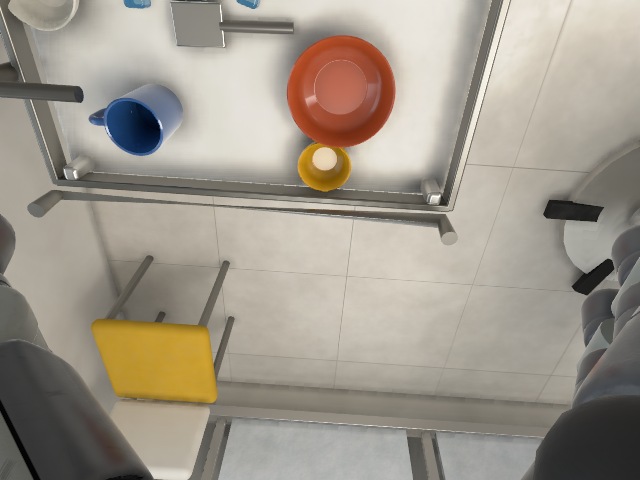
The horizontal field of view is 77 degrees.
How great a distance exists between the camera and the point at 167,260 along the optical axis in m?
1.886

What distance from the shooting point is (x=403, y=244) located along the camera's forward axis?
70.29 inches

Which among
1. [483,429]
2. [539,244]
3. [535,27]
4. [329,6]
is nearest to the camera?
[329,6]

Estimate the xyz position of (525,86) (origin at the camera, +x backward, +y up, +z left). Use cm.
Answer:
(-140.0, 53.7, -71.9)

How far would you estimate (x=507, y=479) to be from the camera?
1959 mm

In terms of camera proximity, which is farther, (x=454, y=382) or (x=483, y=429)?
(x=454, y=382)

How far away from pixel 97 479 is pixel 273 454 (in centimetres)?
220.1

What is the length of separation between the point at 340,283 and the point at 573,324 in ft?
3.937

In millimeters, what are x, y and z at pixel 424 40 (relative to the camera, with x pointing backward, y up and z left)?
(-556, 277, -145)

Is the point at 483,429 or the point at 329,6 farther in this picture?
the point at 483,429

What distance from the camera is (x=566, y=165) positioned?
1.553 meters

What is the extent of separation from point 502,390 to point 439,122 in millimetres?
2184

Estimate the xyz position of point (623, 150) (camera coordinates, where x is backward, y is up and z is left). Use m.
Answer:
(-1.497, 0.335, -1.136)

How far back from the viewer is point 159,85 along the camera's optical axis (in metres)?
0.594

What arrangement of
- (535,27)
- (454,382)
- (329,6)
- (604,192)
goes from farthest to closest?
(454,382), (604,192), (535,27), (329,6)

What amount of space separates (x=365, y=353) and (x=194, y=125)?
71.12 inches

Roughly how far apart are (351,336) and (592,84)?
59.04 inches

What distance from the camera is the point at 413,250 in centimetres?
180.1

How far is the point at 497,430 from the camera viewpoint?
215.0 cm

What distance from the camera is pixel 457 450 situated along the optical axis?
2067 mm

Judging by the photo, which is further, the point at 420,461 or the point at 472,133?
the point at 420,461

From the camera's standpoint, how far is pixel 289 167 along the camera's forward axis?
66.9cm

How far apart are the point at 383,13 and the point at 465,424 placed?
7.229ft
